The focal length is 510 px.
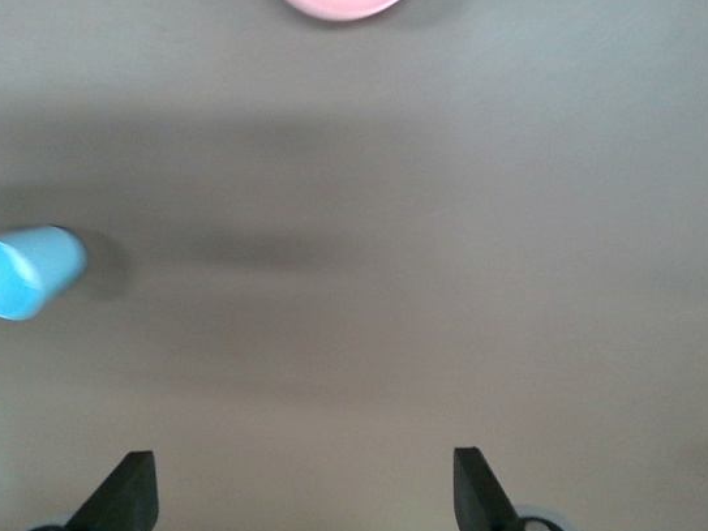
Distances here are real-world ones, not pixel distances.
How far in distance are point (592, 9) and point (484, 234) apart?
7.61 inches

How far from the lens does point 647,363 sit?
48.6 cm

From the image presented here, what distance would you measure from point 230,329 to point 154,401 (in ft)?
0.467

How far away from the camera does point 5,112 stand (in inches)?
18.65

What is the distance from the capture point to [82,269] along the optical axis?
0.525m

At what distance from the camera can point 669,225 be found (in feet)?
1.441

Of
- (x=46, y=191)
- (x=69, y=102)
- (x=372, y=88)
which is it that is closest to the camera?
(x=372, y=88)

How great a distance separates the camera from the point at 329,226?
47.6 cm

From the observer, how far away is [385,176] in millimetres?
454

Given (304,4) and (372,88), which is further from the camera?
(372,88)

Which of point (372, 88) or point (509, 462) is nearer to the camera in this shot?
point (372, 88)

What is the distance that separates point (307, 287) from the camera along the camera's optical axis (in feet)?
1.644

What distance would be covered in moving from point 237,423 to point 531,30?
48.7cm

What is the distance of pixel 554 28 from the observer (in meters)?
0.398

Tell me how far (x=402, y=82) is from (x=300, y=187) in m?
0.128

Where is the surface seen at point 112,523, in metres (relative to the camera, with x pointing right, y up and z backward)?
(-0.057, -0.061, -0.117)

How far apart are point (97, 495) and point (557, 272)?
1.405 feet

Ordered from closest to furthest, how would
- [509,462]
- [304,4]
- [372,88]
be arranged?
[304,4] → [372,88] → [509,462]

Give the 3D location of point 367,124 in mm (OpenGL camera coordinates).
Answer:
(11, 122, -440)

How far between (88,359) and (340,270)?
31.8cm

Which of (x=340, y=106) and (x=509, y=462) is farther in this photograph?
(x=509, y=462)

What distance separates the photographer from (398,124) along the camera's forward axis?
0.437m

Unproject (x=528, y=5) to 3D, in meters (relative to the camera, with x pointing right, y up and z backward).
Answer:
(0.136, 0.202, -0.395)
